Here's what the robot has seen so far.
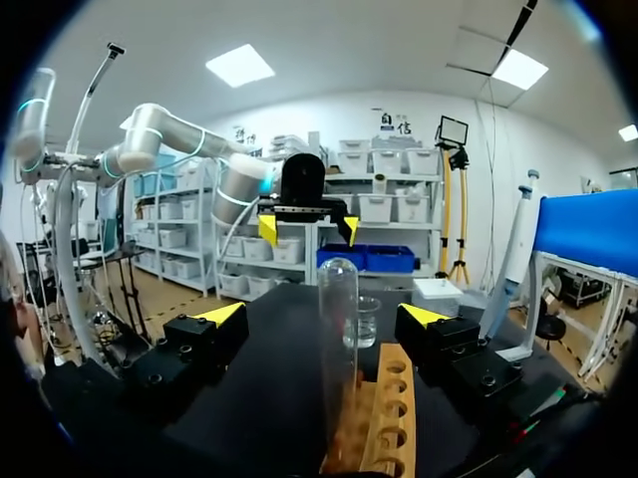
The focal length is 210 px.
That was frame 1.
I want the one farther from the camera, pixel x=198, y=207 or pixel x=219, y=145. pixel x=198, y=207
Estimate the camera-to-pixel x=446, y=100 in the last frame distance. 191 centimeters
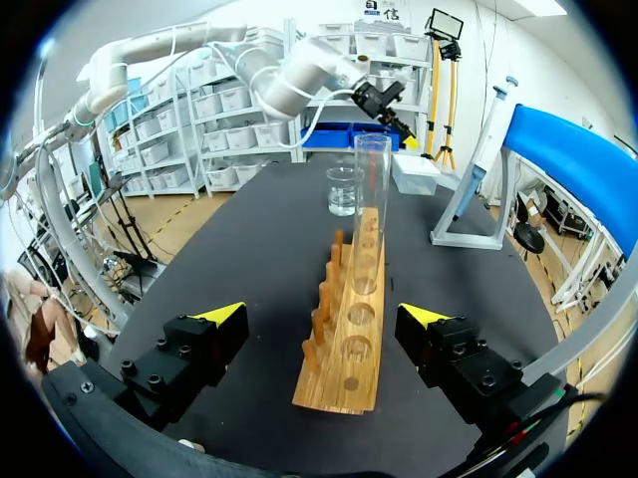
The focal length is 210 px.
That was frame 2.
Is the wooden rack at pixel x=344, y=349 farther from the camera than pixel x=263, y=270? no
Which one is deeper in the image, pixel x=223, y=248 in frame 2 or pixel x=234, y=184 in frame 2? pixel x=234, y=184 in frame 2
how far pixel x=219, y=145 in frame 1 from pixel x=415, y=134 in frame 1 217 centimeters
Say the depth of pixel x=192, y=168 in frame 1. 221 centimeters
